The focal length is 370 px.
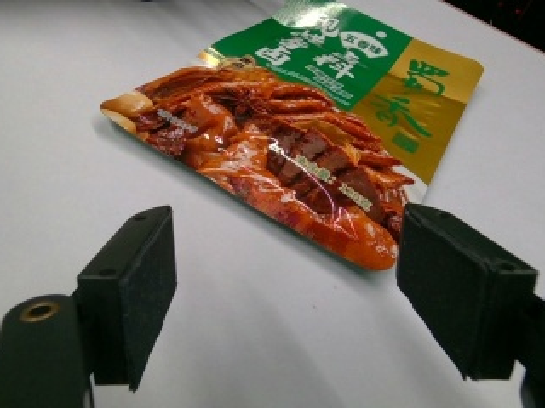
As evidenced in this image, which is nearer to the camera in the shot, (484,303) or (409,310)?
(484,303)

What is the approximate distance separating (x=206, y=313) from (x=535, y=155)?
0.234m

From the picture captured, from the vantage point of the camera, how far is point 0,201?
0.487ft

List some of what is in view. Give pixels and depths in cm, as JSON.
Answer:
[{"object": "packet", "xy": [295, 102], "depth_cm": 21.3}]

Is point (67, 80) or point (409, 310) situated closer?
point (409, 310)

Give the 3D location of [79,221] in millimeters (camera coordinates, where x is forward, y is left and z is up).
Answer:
(149, 80, -7)

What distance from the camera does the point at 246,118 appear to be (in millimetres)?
196

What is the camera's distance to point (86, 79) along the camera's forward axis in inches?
8.40

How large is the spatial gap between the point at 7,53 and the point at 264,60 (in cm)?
15.8

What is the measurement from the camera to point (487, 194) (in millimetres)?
208

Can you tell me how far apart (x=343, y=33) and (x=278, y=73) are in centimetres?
9.4

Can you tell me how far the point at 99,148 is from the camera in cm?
17.9

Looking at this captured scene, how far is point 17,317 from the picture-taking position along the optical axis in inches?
2.34

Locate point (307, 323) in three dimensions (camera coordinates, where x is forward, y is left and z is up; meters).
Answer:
(0.138, -0.013, -0.044)

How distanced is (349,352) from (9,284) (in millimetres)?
124

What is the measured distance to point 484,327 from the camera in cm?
7.2

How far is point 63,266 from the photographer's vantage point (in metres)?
0.135

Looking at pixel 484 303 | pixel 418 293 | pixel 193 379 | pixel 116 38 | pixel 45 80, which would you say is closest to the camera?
pixel 484 303
